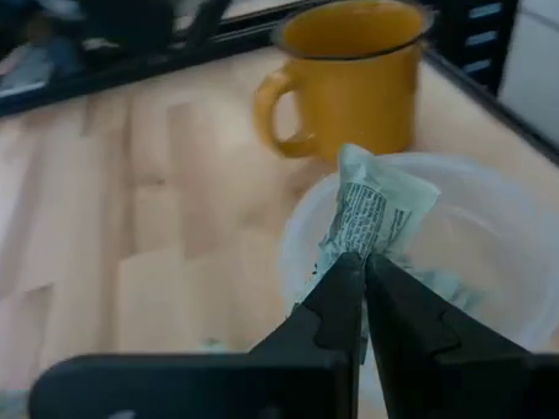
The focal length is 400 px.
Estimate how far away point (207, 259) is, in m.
0.266
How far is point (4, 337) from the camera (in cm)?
23.9
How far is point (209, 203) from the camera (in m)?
0.304
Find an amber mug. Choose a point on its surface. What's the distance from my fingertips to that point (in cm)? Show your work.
Where the fingertips would meet: at (364, 271), depth ≈ 11.0 cm
Amber mug: at (350, 42), depth ≈ 31.9 cm
Ahead = object depth - fingertip depth = 31.9 - 11.0 = 20.9 cm
Right of the fingertips ≈ 0.8 cm
Down from the fingertips ≈ -14.7 cm
Total distance = sqrt(ahead^2 + right^2 + down^2) = sqrt(20.9^2 + 0.8^2 + (-14.7)^2) = 25.6 cm
